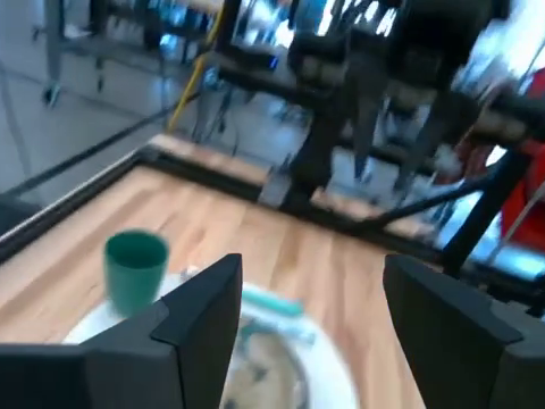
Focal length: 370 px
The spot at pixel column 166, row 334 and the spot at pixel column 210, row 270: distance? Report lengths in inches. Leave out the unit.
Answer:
1.3
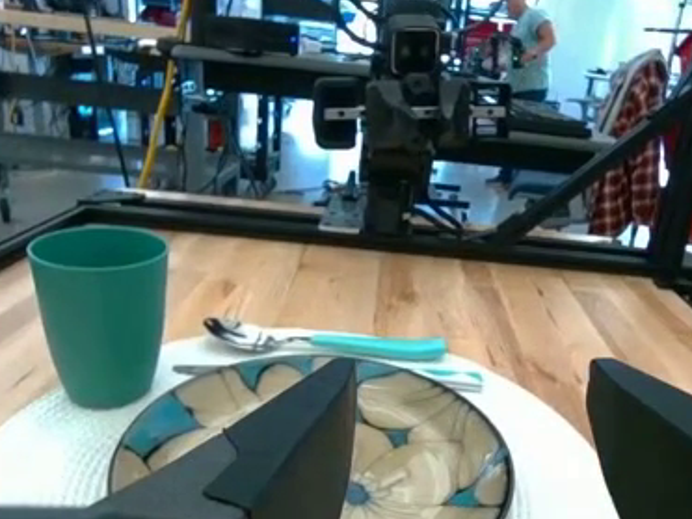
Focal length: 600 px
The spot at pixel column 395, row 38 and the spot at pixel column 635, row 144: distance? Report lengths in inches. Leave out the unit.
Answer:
13.4
